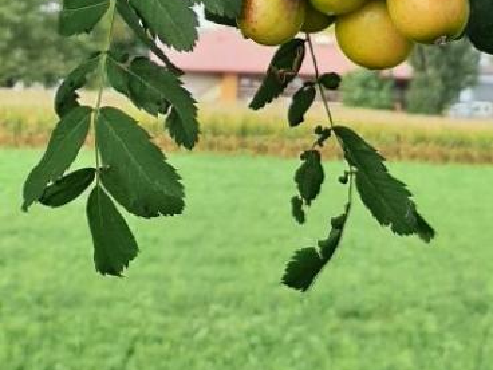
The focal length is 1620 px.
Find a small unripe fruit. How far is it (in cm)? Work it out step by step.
Pixel: (271, 14)
Edges: (240, 15), (304, 12)
Span in the image = √((304 - 240)² + (15 - 12)²) = 64 px
Real span ≈ 2.1 cm
Depth = focal length × real span / span in the image = 1620 × 2.1 / 64 = 53.2 cm
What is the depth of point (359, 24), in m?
0.538
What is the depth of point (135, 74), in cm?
60.7
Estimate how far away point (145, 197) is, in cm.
58.0
